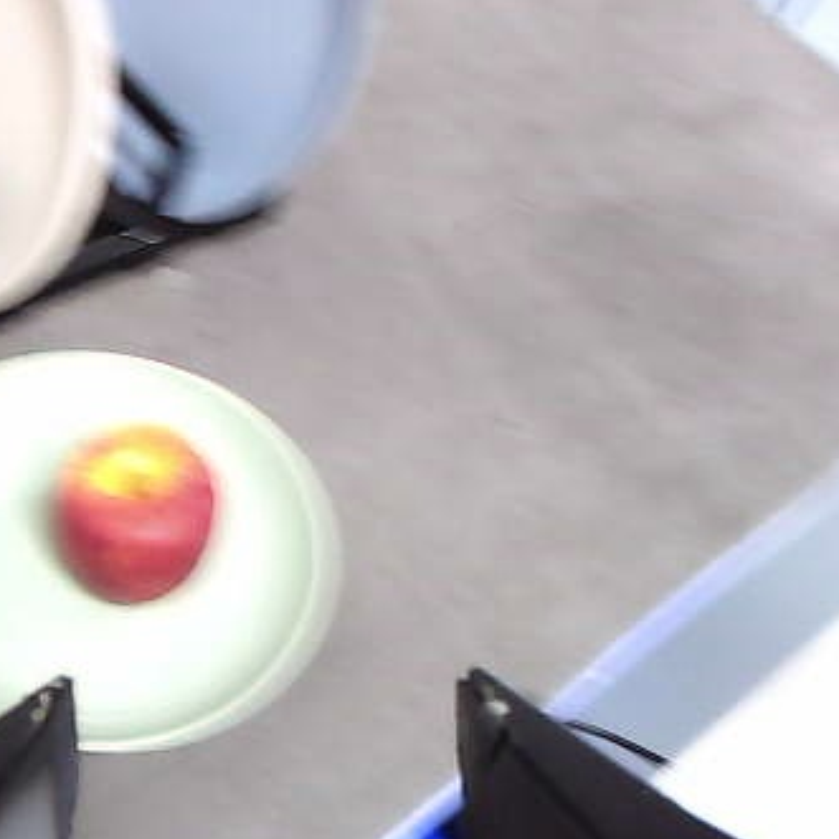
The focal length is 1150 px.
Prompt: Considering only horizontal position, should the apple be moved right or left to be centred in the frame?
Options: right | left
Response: right

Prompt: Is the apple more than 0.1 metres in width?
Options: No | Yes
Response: No

